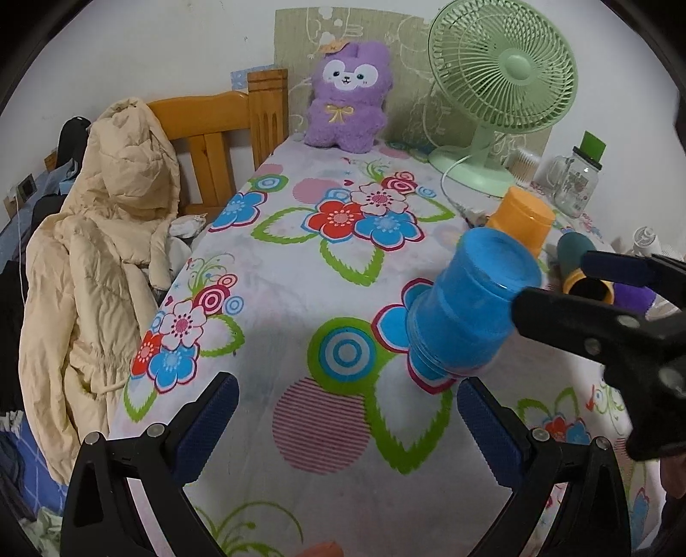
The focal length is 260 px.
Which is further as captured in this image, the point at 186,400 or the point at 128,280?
the point at 128,280

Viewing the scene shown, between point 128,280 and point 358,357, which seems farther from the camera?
point 128,280

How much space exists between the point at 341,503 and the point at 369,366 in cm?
9.0

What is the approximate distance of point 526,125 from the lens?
0.243 m

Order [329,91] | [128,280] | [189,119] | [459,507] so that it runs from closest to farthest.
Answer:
1. [459,507]
2. [128,280]
3. [329,91]
4. [189,119]

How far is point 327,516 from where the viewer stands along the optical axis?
0.351ft

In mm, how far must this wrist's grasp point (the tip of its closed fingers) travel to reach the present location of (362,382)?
37

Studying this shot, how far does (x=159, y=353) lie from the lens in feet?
0.512

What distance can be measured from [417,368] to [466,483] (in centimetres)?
8.6

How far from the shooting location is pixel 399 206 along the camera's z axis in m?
0.293

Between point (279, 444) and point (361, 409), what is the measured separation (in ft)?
0.175

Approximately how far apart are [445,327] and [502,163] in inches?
20.21

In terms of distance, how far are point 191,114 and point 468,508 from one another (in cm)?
70.6

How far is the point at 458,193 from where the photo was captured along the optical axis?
0.337 m

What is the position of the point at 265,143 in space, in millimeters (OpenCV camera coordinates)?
(-159, -311, 442)

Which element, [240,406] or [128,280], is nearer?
[240,406]

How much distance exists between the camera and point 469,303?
0.130 meters

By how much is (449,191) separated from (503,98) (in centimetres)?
16.5

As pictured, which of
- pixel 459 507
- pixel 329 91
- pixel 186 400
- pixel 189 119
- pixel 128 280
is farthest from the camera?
pixel 189 119

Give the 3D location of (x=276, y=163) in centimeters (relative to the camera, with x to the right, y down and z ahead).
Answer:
(-10.4, -20.6, 35.3)

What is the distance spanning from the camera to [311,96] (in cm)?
40.2

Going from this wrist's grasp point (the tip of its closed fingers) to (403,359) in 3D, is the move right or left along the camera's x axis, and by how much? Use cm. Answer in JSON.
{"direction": "right", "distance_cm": 3.9}

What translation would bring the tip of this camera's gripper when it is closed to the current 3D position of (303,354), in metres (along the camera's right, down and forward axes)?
(-0.028, 0.002, 0.039)

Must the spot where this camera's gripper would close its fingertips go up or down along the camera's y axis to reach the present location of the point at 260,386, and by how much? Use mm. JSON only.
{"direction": "down", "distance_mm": 20}

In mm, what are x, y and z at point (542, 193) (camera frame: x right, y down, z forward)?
(431, -233, 424)

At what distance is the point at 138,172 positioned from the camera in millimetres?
328

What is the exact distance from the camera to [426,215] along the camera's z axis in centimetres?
28.6
